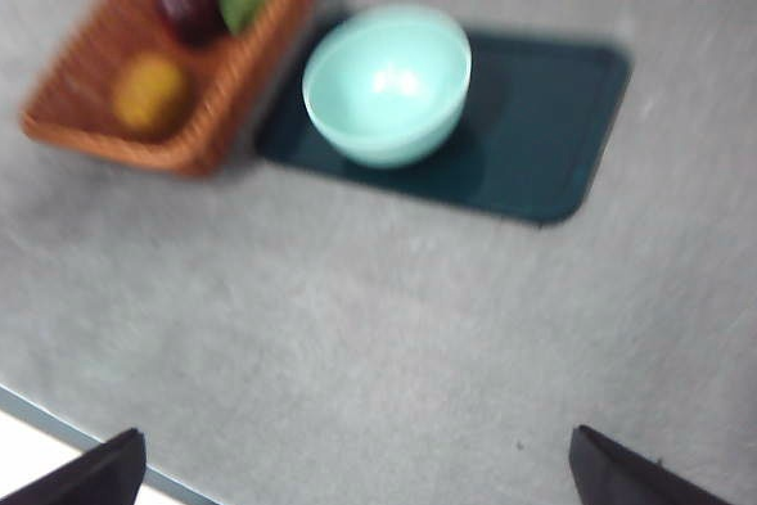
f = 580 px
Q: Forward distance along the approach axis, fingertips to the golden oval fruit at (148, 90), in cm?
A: approximately 39.1 centimetres
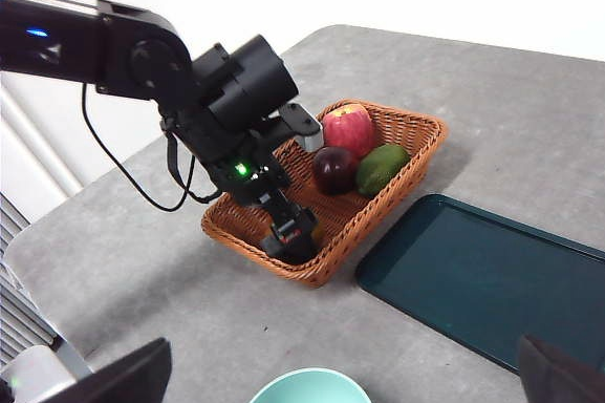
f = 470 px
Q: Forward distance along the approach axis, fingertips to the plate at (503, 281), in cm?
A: approximately 33.1 centimetres
